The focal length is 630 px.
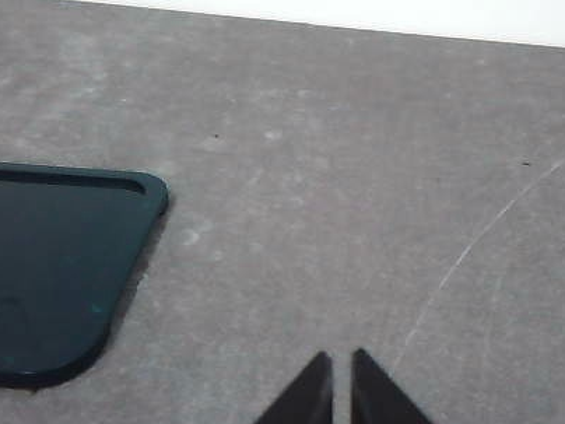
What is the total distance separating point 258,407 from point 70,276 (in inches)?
4.68

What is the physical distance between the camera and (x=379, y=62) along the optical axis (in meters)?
0.608

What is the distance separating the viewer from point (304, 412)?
0.314ft

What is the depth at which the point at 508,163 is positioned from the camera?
445 mm

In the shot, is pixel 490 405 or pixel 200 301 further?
pixel 200 301

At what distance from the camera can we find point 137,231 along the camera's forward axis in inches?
13.63

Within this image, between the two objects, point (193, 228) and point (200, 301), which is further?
point (193, 228)

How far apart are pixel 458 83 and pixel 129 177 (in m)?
0.329

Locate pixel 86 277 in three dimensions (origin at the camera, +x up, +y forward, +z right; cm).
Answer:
(-3.2, 31.4, -9.4)

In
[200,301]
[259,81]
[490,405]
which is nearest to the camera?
[490,405]

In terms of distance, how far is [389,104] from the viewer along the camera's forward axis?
52.4cm

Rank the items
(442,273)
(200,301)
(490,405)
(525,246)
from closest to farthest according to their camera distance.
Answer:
(490,405) → (200,301) → (442,273) → (525,246)

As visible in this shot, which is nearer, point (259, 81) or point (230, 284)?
point (230, 284)

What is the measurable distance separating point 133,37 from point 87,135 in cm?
20.8

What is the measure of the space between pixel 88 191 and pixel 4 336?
121 millimetres

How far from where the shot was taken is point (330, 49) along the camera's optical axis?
627mm

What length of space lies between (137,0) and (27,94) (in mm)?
241

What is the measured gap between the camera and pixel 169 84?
1.742 ft

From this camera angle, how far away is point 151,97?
50.7 cm

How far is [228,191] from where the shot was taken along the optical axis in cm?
39.7

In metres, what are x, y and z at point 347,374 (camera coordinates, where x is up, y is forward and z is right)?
(-0.071, 0.273, 0.028)

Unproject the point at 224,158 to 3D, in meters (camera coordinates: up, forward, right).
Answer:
(0.036, 0.430, -0.039)

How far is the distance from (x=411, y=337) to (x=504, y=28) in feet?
1.589
